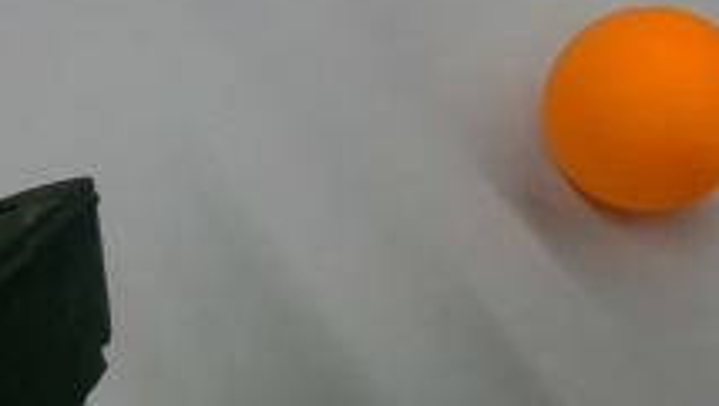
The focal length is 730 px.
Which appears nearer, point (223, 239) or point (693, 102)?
point (693, 102)

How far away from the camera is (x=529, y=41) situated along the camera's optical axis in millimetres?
167

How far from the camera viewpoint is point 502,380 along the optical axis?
137 millimetres

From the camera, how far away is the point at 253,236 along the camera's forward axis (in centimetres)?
14.8

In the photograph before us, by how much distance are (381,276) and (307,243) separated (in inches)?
0.64

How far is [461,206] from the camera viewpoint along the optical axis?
0.496 feet

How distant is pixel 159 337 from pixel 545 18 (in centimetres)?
11.1

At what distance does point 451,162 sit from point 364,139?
0.064 ft

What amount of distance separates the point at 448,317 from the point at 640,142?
48 millimetres

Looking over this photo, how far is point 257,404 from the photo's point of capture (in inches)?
5.34

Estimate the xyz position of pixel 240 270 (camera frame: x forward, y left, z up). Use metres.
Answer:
(0.146, 0.023, -0.013)

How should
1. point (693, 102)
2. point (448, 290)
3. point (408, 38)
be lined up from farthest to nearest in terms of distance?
point (408, 38) > point (448, 290) > point (693, 102)

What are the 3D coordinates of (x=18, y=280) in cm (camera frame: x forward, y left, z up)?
(6.2, 2.9, -0.6)

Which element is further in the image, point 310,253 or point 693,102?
point 310,253

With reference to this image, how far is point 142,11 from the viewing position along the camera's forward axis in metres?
0.169

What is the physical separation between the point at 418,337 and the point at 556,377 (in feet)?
0.088

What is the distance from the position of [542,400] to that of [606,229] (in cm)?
3.8

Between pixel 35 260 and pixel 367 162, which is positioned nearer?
pixel 35 260

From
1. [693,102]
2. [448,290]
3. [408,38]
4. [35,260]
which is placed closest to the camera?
[35,260]

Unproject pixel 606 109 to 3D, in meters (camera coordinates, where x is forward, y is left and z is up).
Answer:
(0.129, -0.044, 0.017)

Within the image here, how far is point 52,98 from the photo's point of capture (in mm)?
160

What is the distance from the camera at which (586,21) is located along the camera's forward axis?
0.556 feet

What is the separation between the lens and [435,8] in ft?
0.559
